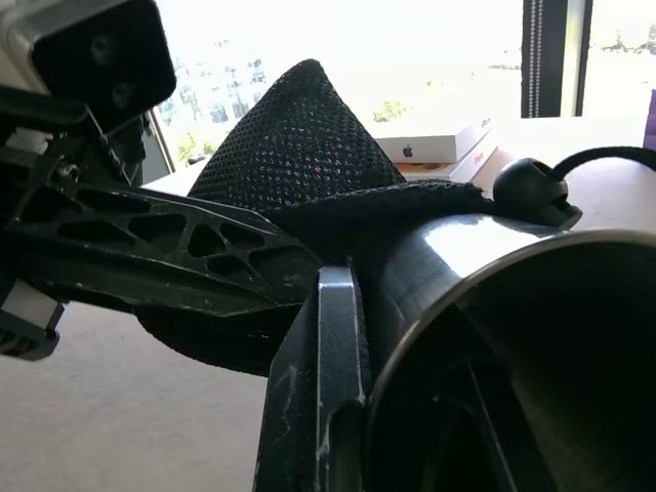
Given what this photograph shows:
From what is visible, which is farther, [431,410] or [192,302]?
[192,302]

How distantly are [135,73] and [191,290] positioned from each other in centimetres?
8.0

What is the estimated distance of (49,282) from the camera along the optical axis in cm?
8.9

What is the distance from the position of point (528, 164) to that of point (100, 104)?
0.387 ft

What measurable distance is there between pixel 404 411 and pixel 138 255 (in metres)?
0.060

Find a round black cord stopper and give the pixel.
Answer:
[528,185]

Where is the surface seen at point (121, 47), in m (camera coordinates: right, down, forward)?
(-0.059, -0.058, 0.116)

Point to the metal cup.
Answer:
(482, 338)

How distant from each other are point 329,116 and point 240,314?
3.02 inches

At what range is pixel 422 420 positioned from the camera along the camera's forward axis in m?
0.062

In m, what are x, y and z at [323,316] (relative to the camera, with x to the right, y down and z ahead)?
(0.000, 0.012, 0.067)

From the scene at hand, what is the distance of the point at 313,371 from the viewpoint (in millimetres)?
61

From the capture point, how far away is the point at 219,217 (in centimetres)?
8.7

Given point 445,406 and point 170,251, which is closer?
point 445,406

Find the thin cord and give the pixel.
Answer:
(606, 152)

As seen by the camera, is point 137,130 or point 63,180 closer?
point 63,180

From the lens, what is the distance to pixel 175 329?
0.102 meters

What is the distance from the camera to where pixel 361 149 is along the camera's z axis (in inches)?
5.10

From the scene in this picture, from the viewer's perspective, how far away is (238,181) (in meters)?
0.126

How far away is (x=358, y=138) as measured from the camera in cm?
13.1
